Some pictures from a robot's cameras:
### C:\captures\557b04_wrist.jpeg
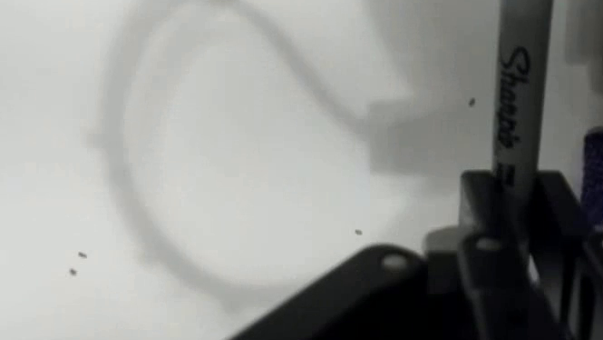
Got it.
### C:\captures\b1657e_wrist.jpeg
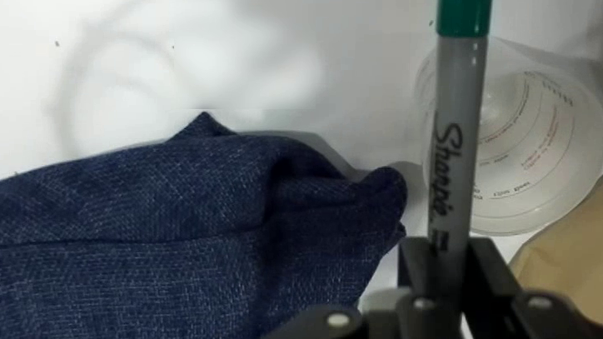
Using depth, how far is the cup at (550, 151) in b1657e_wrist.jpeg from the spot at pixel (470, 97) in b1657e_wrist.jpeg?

~8.6 in.

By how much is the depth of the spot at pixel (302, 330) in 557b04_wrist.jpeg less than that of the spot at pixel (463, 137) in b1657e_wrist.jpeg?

1.7 in.

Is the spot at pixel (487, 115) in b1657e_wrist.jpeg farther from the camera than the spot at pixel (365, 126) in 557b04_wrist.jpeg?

Yes.

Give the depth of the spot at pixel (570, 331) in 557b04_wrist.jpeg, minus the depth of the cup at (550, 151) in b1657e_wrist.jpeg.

-8.2 in.

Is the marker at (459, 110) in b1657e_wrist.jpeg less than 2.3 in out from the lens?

No.

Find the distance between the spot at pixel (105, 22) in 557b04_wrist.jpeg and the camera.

~9.5 in.

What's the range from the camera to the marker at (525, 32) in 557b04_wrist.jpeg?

~5.6 in.

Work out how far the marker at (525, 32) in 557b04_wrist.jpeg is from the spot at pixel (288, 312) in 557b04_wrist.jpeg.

~3.2 in.

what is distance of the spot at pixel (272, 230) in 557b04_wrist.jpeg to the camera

~10.6 in.

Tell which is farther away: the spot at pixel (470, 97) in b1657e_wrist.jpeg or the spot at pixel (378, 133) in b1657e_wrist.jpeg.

The spot at pixel (378, 133) in b1657e_wrist.jpeg.

